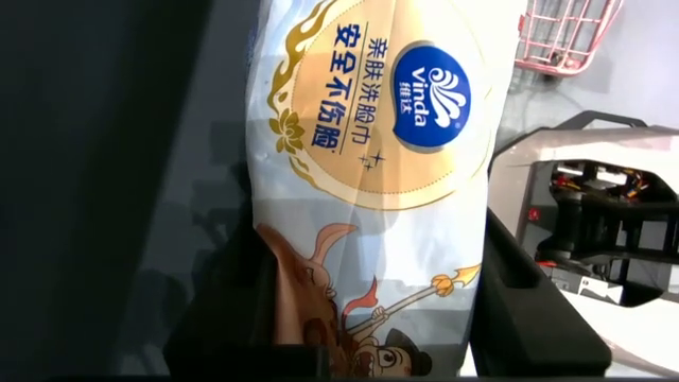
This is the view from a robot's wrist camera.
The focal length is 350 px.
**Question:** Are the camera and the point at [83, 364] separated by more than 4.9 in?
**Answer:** yes

